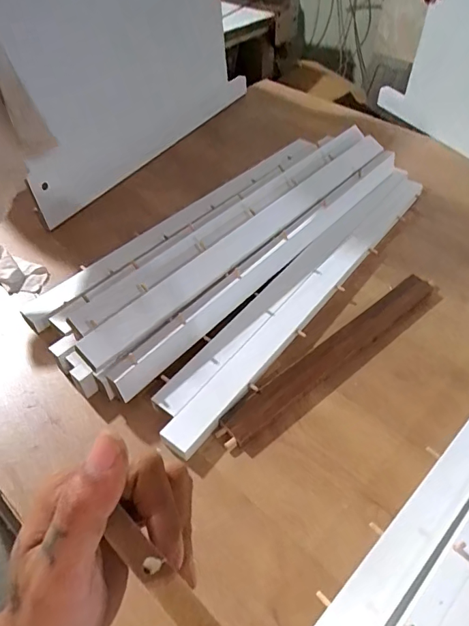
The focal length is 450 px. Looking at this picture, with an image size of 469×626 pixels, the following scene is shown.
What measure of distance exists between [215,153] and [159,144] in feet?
0.659

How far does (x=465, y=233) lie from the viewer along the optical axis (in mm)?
914

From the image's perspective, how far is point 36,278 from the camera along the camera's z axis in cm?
83.3

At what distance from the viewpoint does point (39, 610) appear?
0.584ft

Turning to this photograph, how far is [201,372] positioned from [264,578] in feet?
0.917

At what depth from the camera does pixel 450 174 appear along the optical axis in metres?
1.023

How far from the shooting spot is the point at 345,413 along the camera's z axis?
0.654 meters

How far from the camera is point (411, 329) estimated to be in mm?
749

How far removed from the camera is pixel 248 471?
1.947 feet

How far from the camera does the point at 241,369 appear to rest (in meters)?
0.675

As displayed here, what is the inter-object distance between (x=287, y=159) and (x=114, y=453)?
0.971m

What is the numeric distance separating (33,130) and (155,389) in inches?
18.40

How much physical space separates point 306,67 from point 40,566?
2537mm

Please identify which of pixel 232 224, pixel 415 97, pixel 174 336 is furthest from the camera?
pixel 415 97

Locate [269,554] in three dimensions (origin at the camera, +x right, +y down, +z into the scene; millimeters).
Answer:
(41, 282, 523)

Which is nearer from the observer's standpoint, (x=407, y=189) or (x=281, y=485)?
(x=281, y=485)

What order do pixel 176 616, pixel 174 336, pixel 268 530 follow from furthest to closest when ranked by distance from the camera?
pixel 174 336 > pixel 268 530 > pixel 176 616

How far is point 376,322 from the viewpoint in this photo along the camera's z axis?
747mm

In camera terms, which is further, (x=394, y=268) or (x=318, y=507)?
(x=394, y=268)

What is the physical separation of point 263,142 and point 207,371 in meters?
0.910

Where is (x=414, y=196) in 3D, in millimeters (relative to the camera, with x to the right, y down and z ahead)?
(401, -259, 999)

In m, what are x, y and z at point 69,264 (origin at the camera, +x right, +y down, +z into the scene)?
(-0.341, -0.101, 0.927)

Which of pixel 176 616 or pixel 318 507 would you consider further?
pixel 318 507
